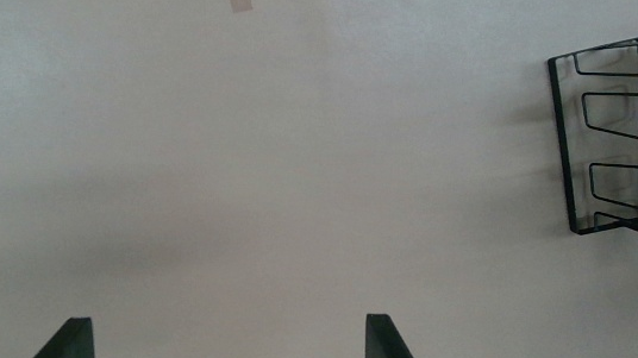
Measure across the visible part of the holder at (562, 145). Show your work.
Real span: about 23.0 cm
Edges: (591, 48), (608, 229)
Span in the image = sqrt((608 - 591)^2 + (229 - 48)^2) = 182 px
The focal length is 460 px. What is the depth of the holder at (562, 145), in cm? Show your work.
Depth = focal length * real span / span in the image = 460 * 23.0 / 182 = 58.1 cm
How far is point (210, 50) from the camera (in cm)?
54.9
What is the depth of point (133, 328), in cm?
60.4
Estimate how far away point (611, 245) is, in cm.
59.2
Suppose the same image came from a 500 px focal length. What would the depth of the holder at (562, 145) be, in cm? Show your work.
Depth = focal length * real span / span in the image = 500 * 23.0 / 182 = 63.2 cm
